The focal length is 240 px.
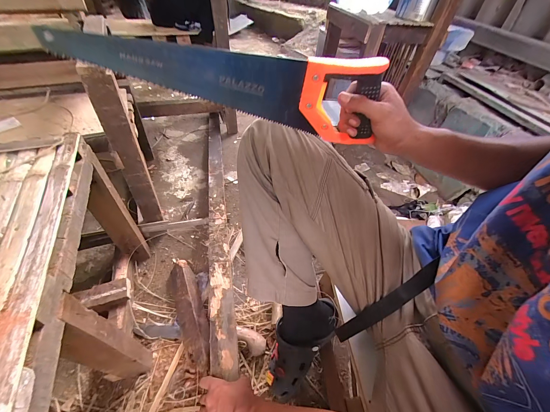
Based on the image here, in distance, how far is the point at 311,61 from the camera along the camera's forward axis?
28.3 centimetres

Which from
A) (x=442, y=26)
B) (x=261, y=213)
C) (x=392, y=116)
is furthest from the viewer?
(x=442, y=26)

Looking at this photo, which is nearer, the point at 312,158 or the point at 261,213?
the point at 312,158

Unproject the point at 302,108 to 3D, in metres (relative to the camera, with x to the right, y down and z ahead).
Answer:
(0.039, -0.137, 0.332)

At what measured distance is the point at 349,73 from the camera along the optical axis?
291 mm

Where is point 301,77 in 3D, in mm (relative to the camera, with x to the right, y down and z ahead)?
(34, -165, 303)

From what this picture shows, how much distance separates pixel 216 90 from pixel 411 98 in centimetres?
108.1

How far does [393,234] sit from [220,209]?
1.908 ft

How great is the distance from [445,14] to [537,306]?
112.1cm

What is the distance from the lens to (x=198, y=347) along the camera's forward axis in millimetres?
582

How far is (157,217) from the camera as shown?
777mm

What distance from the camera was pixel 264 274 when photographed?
493mm

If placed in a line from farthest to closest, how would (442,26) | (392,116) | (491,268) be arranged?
(442,26) > (392,116) > (491,268)

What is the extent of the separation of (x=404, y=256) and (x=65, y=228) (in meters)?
0.54

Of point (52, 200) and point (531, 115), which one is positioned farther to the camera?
point (531, 115)

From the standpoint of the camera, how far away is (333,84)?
0.998 feet

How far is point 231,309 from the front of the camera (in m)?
0.59

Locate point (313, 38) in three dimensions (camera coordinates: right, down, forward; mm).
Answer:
(379, -1637, 2308)

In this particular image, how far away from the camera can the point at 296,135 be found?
1.227 feet

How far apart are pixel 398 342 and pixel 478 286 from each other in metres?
0.14

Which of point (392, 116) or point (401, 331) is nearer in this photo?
point (392, 116)

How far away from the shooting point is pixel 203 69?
0.951 ft

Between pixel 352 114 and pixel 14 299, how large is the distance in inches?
18.16
